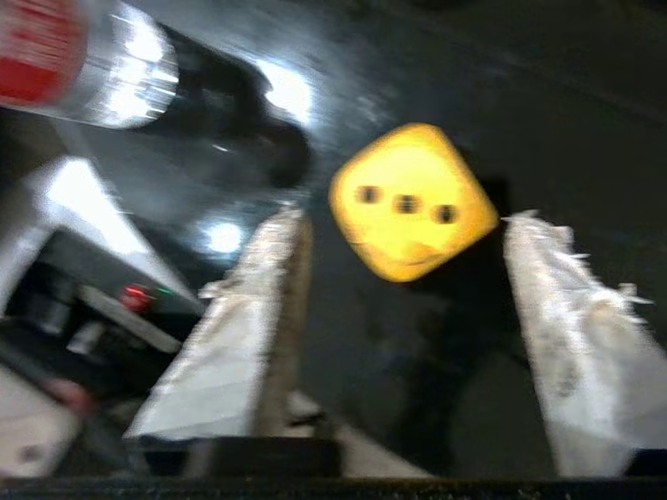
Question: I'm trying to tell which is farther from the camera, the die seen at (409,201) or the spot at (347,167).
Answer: spot at (347,167)

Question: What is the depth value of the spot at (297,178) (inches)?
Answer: 9.5

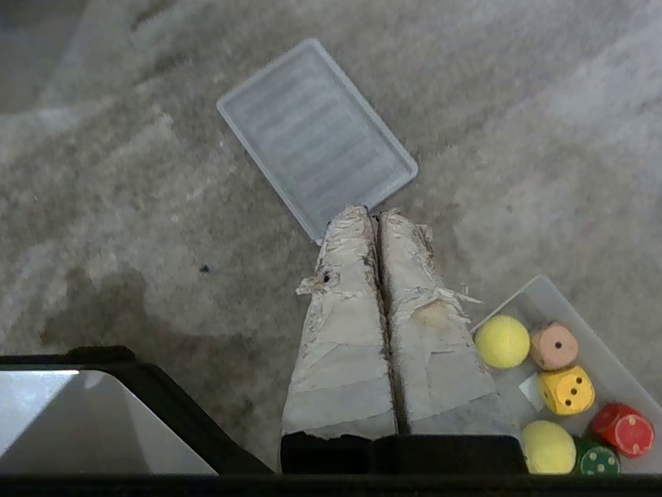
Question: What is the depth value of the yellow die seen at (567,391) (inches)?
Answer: 20.6

